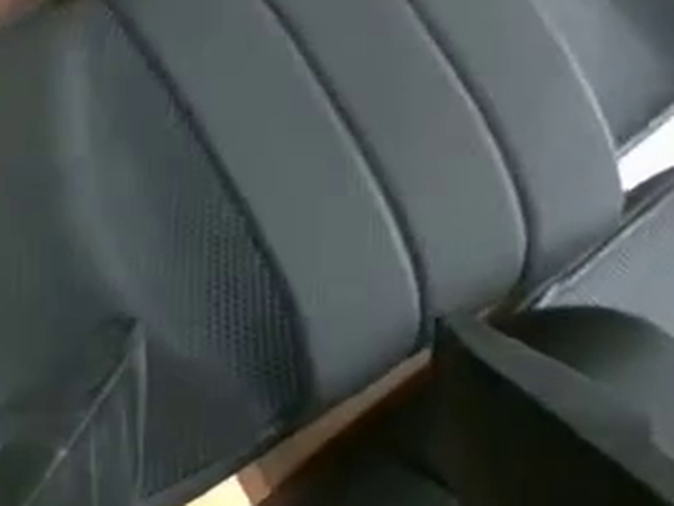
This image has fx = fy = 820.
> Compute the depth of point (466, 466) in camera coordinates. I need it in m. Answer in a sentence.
From the lens, point (466, 466) is about 0.097 meters away.
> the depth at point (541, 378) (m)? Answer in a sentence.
Point (541, 378) lies at roughly 0.088 meters from the camera.
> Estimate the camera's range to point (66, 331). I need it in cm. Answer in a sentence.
From where the picture was taken, point (66, 331) is about 12.4 centimeters away.
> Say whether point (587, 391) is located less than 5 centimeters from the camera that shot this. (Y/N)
N.
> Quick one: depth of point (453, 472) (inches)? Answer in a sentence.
In camera coordinates, point (453, 472) has a depth of 4.0 inches.
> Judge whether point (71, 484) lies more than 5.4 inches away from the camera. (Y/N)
N.
